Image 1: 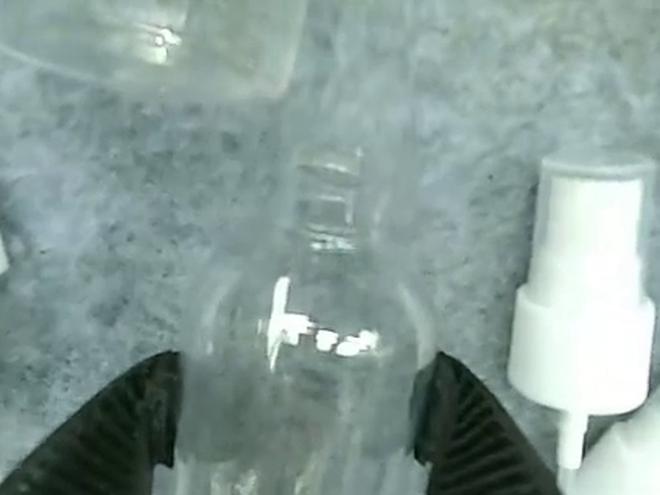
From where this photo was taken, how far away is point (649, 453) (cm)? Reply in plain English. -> 13.2 centimeters or so.
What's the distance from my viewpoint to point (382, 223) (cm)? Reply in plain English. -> It's roughly 12.7 centimeters from the lens.
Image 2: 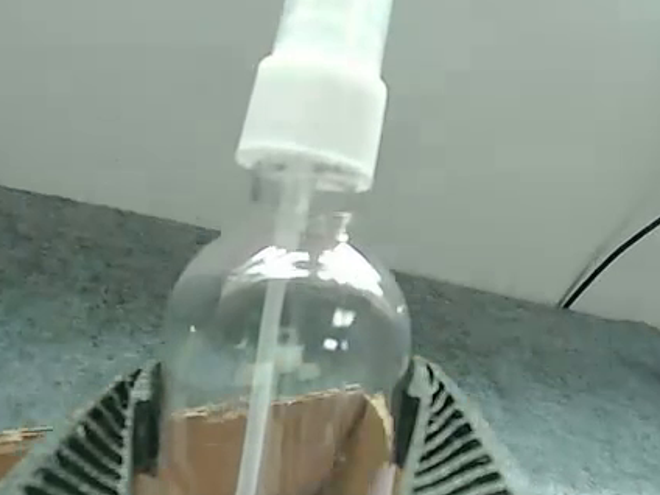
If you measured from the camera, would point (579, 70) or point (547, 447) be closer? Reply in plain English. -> Point (547, 447), it seems.
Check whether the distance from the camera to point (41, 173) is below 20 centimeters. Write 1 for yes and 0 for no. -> 0
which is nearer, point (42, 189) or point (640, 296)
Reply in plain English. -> Point (42, 189) is closest.
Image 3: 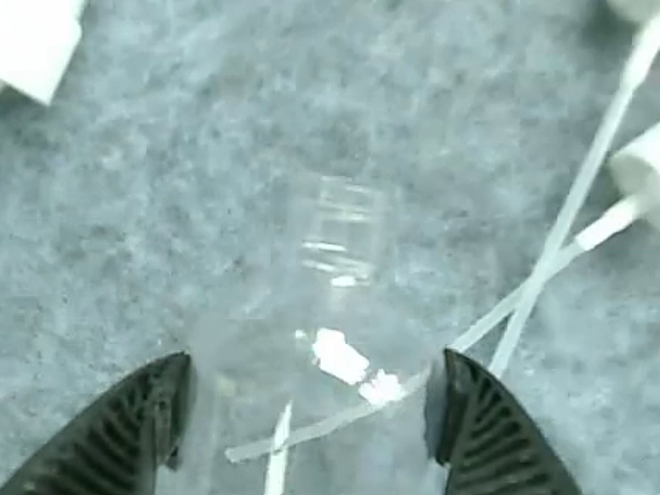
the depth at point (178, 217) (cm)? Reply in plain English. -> 15.4 centimeters, roughly.
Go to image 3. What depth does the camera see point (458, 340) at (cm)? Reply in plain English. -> That's 16.4 centimeters.
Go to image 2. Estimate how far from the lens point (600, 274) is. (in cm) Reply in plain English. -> Maybe 49.1 centimeters.
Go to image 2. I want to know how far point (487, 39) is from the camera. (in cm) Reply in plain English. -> The depth is 37.5 centimeters.
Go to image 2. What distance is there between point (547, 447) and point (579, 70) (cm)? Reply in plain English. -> roughly 20.7 centimeters
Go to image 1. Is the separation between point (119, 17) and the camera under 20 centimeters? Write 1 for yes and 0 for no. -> 1
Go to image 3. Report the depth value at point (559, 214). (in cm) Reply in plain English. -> Depth: 16.3 centimeters.
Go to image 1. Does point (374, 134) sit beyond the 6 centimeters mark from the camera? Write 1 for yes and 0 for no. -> 1
